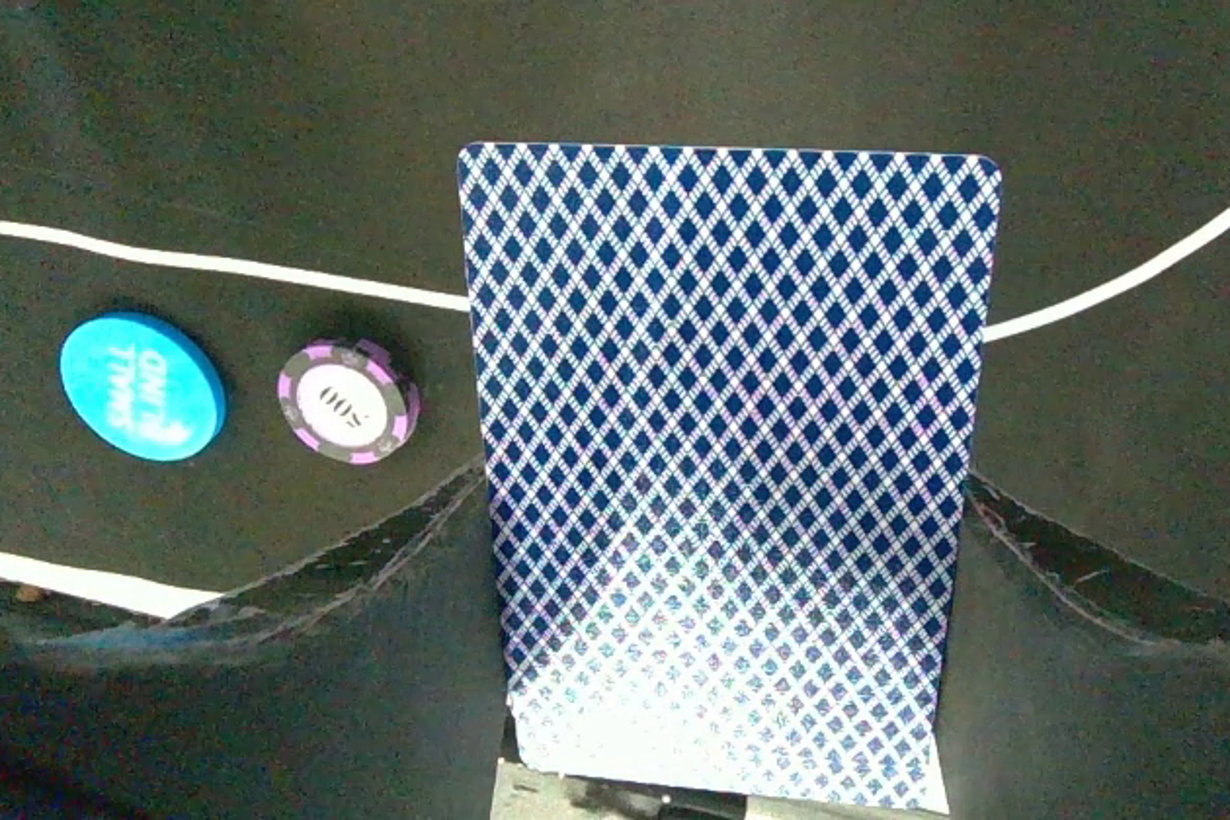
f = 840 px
Ignore everything else; how wide is the blue round button at pixel (141,379)?
5 cm
Find the depth of the blue round button at pixel (141,379).
26 cm
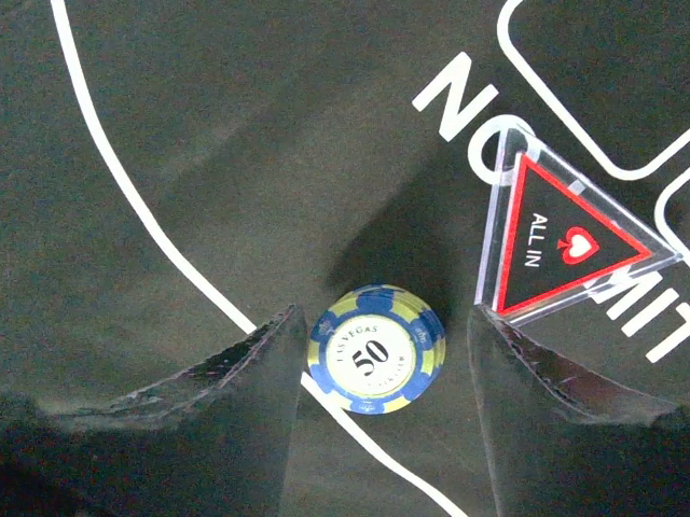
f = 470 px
Ignore everything else; how wide is the chip at pixel (377,336)?
4 cm
Find the depth of the triangular marker at pixel (568,247).
15 cm
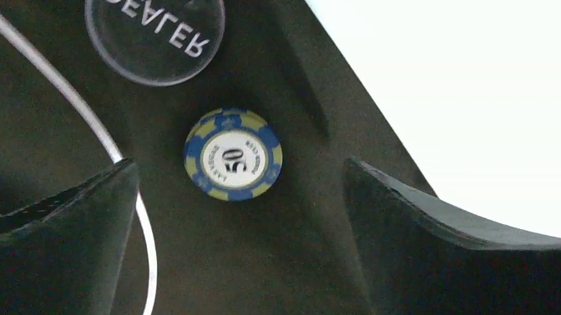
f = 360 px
Find the depth of the chip at pixel (233,158).
15 cm
